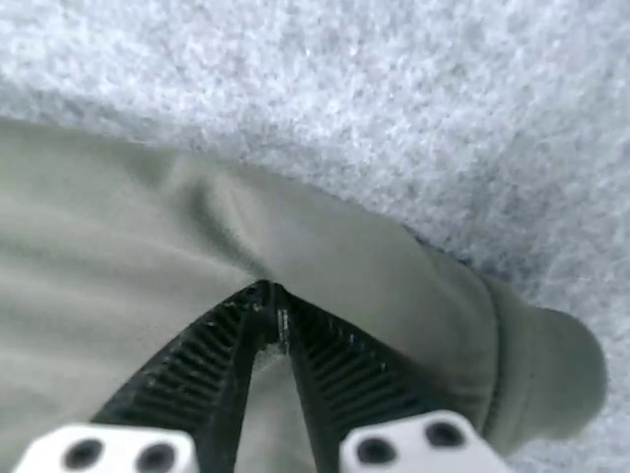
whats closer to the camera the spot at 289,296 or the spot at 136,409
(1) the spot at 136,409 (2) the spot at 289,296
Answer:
1
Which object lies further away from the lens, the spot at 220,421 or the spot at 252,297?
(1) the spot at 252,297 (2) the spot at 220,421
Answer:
1
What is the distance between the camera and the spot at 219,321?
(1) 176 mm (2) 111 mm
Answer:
2
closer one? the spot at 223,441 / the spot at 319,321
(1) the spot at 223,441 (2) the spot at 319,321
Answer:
1
